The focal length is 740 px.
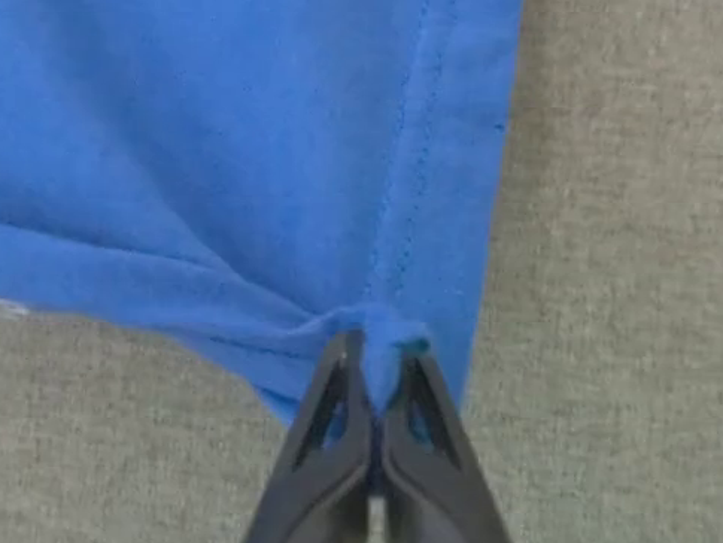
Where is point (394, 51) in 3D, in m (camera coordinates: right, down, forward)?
(0.006, -0.040, 0.132)

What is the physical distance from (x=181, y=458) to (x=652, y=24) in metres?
0.122

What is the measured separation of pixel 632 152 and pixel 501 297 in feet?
0.119

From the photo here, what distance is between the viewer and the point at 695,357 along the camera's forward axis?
0.132 metres

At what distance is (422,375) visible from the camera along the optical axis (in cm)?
9.3

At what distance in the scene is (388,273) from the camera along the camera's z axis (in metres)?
0.125

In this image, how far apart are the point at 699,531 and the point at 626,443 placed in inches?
0.81

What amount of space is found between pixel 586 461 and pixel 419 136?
2.61 inches

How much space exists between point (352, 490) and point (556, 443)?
69 mm

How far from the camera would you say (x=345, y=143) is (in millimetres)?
130

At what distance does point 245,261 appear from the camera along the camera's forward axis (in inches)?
5.12

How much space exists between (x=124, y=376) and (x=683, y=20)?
4.98 inches

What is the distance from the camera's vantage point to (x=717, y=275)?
0.131 meters

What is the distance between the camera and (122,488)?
14.3 cm

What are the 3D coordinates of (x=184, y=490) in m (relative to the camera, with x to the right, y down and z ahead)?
(-0.034, 0.042, 0.142)

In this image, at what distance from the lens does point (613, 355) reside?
0.438 ft

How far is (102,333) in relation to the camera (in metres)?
0.142

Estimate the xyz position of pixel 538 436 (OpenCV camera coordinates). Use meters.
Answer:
(0.033, 0.030, 0.135)
